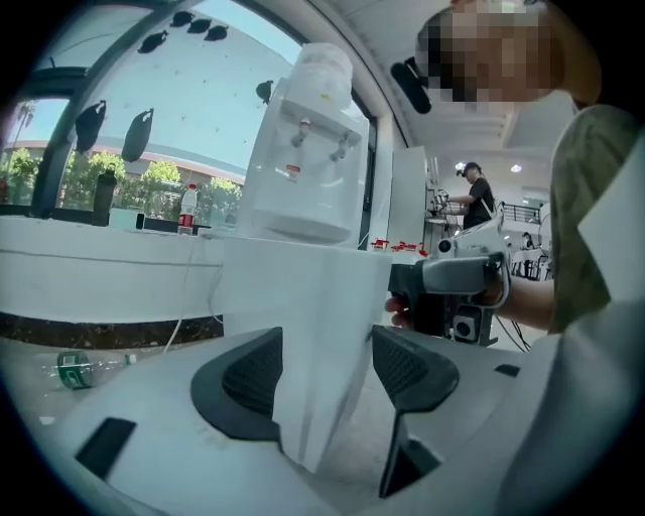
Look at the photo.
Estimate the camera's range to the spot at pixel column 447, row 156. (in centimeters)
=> 217.1
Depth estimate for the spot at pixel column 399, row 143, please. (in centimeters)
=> 198.0
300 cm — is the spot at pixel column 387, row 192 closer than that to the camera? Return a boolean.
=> True
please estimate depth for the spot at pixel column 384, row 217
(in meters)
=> 1.759
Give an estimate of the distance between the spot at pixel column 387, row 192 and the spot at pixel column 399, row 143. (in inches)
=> 44.8
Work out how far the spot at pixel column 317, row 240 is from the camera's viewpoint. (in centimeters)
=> 33.7
